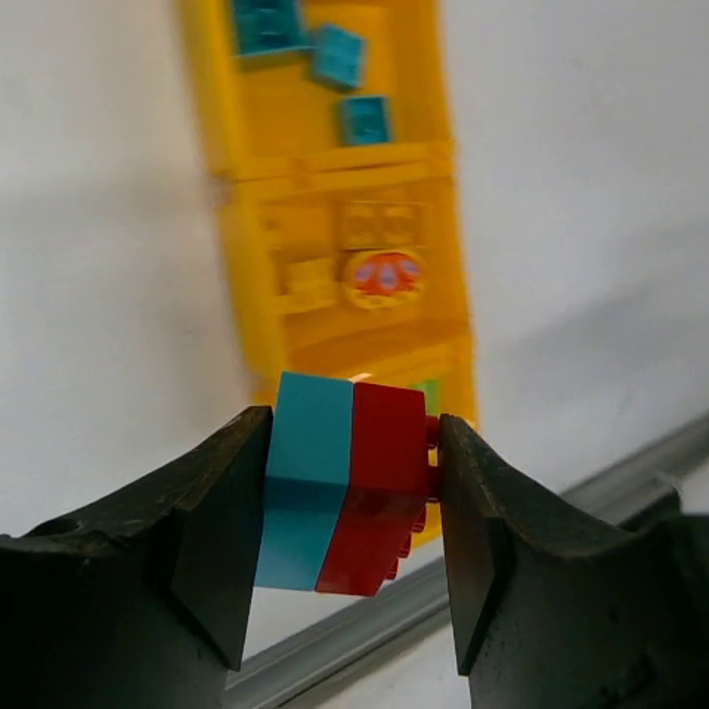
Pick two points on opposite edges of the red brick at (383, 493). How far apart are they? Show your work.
Actual size ~ 1.9 cm
Edge pixels: (349, 487), (424, 502)
Apparent size = sqrt((424 - 349)**2 + (502 - 487)**2) = 76 px
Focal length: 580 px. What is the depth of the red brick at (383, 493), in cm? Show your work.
Distance from the camera = focal length * actual size / apparent size = 580 * 1.9 / 76 = 14.5 cm
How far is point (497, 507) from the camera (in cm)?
8.5
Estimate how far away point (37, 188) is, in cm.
30.3
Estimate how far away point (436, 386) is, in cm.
44.3
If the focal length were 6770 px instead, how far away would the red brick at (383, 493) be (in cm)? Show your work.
Distance from the camera = focal length * actual size / apparent size = 6770 * 1.9 / 76 = 169.2 cm
